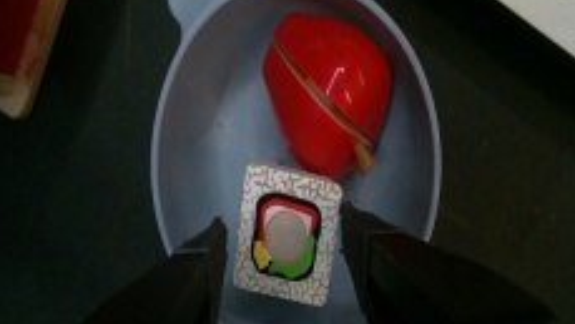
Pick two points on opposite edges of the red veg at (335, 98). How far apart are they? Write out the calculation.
Physical span: about 5.7 cm
Edge pixels: (264, 75), (386, 115)
Apparent span = sqrt((386 - 264)^2 + (115 - 75)^2) = 128 px
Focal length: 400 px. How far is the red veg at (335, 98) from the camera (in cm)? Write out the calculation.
Distance from the camera = focal length * physical span / apparent span = 400 * 5.7 / 128 = 17.8 cm
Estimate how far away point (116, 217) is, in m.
0.233
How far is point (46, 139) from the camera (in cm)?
23.2
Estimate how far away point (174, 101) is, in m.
0.176
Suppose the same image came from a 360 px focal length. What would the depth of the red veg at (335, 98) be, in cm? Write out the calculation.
Distance from the camera = focal length * physical span / apparent span = 360 * 5.7 / 128 = 16.0 cm
